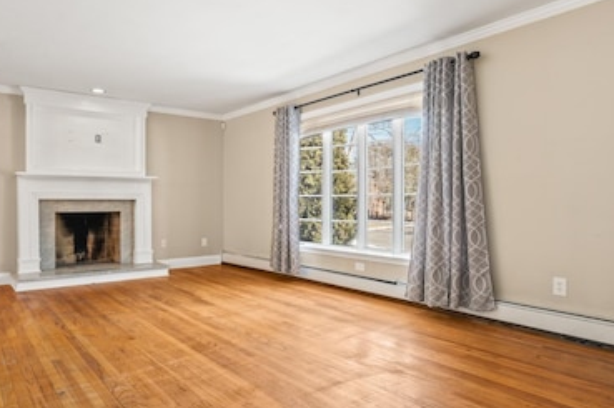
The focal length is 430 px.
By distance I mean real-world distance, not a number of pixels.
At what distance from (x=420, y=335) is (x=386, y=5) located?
90.8 inches

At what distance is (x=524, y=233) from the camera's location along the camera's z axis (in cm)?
332

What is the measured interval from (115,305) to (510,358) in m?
3.17

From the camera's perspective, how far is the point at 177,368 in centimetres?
235

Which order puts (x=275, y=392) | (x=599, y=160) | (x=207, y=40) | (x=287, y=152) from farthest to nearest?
(x=287, y=152), (x=207, y=40), (x=599, y=160), (x=275, y=392)

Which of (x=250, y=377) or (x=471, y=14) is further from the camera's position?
(x=471, y=14)

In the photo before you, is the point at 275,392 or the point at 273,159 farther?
the point at 273,159

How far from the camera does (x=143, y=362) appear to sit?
2425mm

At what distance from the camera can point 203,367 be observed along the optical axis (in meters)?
2.39

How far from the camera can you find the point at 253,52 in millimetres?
3886

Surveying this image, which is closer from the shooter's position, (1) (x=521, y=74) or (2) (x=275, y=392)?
(2) (x=275, y=392)

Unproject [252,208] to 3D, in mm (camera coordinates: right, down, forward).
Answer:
(-813, 76, 5996)

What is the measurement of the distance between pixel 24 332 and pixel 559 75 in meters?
4.23

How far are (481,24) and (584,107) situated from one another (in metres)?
0.98

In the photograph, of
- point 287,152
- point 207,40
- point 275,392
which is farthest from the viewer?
point 287,152

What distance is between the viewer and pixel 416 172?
13.6ft

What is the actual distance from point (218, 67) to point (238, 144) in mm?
2055

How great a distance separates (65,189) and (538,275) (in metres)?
5.01

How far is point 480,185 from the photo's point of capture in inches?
137

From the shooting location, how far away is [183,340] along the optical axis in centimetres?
285

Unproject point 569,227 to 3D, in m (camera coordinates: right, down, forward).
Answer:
(1.77, 0.16, 3.11)

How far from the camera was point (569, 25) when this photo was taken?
3119 millimetres

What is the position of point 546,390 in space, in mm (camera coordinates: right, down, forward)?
(1179, 935, 2236)
